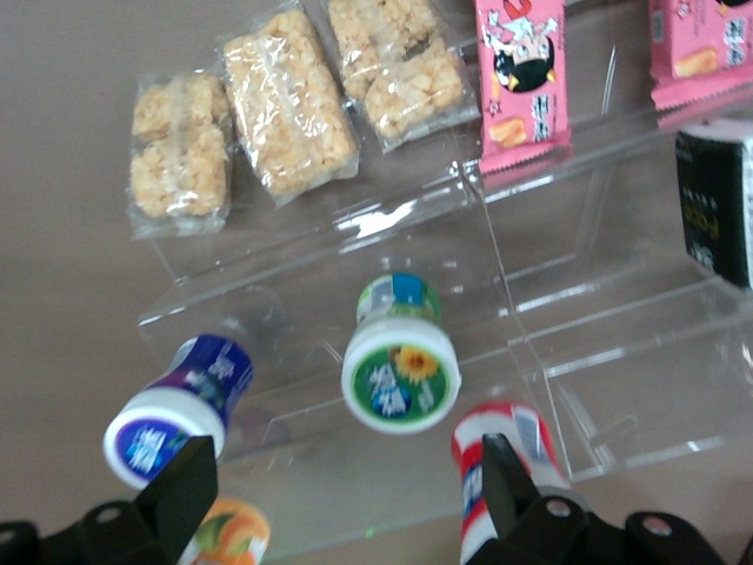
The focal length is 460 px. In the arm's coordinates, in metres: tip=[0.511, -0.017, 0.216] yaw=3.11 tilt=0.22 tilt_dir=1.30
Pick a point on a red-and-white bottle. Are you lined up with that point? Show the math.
Red-and-white bottle: at (472, 458)
Where the gripper would land: (366, 361)
Gap right in the image ≈ 0.048 m
Gap up in the image ≈ -0.046 m
Image right, in the arm's axes = (cos(yaw), sin(yaw)) = (cos(3.11), sin(3.11)) = (-1.000, 0.032)
Image up, in the arm's axes = (-sin(yaw), cos(yaw)) = (-0.032, -1.000)
Move = gap right * image right + gap up * image up = 0.048 * (-1.000, 0.032) + (-0.046) * (-0.032, -1.000) = (-0.047, 0.048) m
Goal = tip + move = (0.511, -0.017) + (-0.047, 0.048) = (0.464, 0.031) m
Length of the move = sqrt((-0.047)^2 + 0.048^2) = 0.067 m
Lined up (within 0.02 m)? 0.067 >= 0.02, so no
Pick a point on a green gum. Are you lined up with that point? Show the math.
Green gum: at (400, 374)
Where the gripper would land: (366, 361)
Gap right in the image ≈ 0.015 m
Gap up in the image ≈ -0.007 m
Image right, in the arm's axes = (cos(yaw), sin(yaw)) = (cos(3.11), sin(3.11)) = (-1.000, 0.032)
Image up, in the arm's axes = (-sin(yaw), cos(yaw)) = (-0.032, -1.000)
Move = gap right * image right + gap up * image up = 0.015 * (-1.000, 0.032) + (-0.007) * (-0.032, -1.000) = (-0.015, 0.007) m
Goal = tip + move = (0.511, -0.017) + (-0.015, 0.007) = (0.496, -0.010) m
Length of the move = sqrt((-0.015)^2 + 0.007^2) = 0.017 m
Lined up (within 0.02 m)? 0.017 < 0.02, so yes
